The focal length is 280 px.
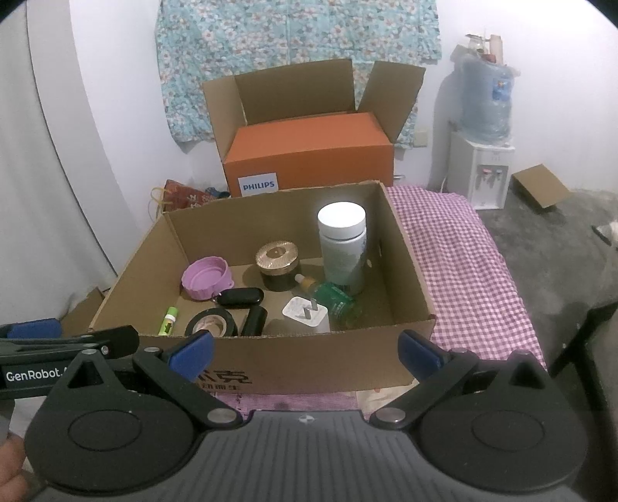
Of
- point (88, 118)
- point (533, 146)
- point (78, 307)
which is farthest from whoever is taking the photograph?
point (533, 146)

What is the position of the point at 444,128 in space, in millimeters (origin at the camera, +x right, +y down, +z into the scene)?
(716, -701, 1259)

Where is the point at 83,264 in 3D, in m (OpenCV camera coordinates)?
(-1.004, 0.004, 1.017)

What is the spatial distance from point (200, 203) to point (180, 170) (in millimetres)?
363

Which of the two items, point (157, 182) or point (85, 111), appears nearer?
point (85, 111)

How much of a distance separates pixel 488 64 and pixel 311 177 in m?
1.012

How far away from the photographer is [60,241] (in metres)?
0.878

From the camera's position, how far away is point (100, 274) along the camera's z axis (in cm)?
113.1

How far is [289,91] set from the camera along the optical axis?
0.890 m

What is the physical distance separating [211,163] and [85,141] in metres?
0.745

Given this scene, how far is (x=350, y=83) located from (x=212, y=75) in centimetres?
69.9

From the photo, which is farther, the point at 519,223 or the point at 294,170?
the point at 519,223

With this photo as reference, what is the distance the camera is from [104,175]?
0.855 metres

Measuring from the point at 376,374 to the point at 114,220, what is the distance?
3.834 ft

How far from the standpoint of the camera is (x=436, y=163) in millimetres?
1386

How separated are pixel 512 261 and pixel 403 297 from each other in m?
1.082

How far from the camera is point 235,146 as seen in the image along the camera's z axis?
0.712 meters

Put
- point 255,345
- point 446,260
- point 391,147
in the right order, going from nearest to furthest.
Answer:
point 255,345 → point 446,260 → point 391,147

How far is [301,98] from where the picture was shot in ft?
2.989

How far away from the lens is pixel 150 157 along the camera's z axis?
1079mm

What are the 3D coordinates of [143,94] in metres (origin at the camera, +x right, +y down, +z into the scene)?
(-0.732, -0.765, 0.984)

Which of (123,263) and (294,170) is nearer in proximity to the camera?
(294,170)

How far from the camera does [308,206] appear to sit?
0.369 m
